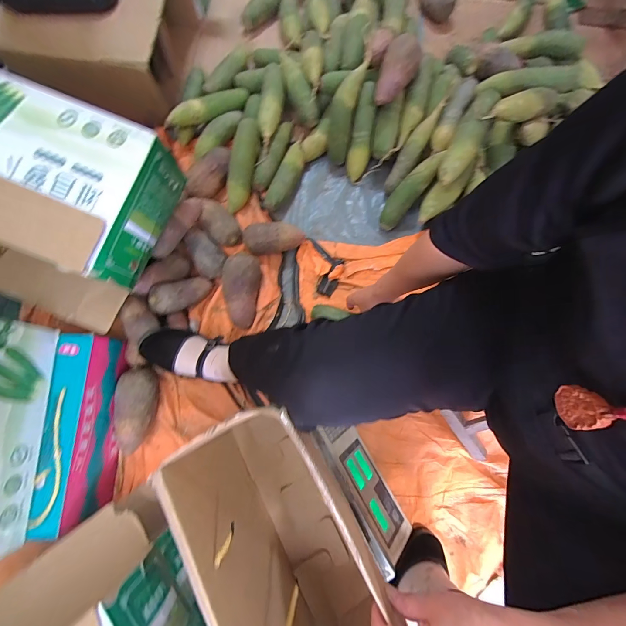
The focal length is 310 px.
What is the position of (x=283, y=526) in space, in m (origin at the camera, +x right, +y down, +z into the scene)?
(-0.052, 0.369, 0.528)

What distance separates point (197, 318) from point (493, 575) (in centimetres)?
81.8

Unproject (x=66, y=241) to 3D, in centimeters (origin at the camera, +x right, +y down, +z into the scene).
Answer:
(-38.6, -11.2, 48.0)

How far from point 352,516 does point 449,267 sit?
1.461 ft

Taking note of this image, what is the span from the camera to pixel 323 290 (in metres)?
0.740

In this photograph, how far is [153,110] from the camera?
768 mm

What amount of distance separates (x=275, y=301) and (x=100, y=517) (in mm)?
498

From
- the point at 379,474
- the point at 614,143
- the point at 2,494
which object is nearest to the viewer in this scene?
the point at 614,143

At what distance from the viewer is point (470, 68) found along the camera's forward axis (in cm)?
77.2

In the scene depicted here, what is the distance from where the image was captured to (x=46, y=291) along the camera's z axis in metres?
0.610

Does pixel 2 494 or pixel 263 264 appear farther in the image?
pixel 263 264

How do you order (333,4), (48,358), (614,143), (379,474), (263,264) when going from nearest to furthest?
(614,143) < (48,358) < (379,474) < (263,264) < (333,4)

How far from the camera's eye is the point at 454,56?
77.5 cm

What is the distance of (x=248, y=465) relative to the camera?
0.559 m

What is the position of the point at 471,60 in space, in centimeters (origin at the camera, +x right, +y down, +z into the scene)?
(39.6, -63.2, 76.6)

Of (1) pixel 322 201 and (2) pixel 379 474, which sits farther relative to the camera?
(1) pixel 322 201

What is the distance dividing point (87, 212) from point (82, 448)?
0.413m

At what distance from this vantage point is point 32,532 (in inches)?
19.58

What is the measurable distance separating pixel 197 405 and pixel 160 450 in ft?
0.409

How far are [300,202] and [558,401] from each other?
70.3cm

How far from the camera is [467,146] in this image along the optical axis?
0.646 m

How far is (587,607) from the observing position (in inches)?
10.23

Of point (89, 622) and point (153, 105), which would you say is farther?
point (153, 105)
